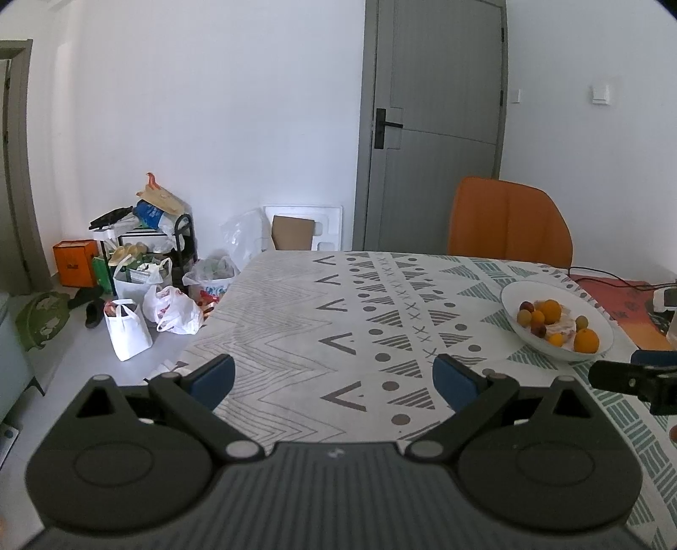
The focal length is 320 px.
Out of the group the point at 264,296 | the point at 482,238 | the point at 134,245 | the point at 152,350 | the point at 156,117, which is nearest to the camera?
the point at 264,296

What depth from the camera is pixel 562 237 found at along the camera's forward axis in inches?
32.83

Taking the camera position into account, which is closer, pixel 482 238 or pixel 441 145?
pixel 482 238

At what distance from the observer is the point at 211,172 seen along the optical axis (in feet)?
5.57

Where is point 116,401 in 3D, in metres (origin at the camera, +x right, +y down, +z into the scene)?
(-0.061, 0.033, 0.067)

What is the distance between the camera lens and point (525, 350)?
0.37 metres

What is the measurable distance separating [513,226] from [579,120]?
712 millimetres

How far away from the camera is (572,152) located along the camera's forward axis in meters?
1.02

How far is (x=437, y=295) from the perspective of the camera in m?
0.49

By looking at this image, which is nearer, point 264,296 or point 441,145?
point 264,296

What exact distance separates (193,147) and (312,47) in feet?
2.99

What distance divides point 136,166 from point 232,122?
0.72m

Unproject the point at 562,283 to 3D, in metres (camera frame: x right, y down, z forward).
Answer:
(0.493, 0.000, 0.560)

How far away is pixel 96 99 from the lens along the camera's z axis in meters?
1.38

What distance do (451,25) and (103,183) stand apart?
2.46 metres

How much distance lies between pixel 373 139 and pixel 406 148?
200 mm

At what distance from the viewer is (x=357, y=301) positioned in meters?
0.47

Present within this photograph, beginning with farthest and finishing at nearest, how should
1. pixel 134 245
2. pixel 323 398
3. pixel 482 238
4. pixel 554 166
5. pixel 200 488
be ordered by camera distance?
pixel 134 245 > pixel 554 166 > pixel 482 238 > pixel 323 398 > pixel 200 488

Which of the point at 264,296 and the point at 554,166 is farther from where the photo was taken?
the point at 554,166

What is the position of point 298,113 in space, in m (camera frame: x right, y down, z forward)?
(-0.212, -0.948, 1.568)

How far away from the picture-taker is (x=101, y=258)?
5.597 ft

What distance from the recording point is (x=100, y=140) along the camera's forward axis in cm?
152.1

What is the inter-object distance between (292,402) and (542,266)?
0.67 m
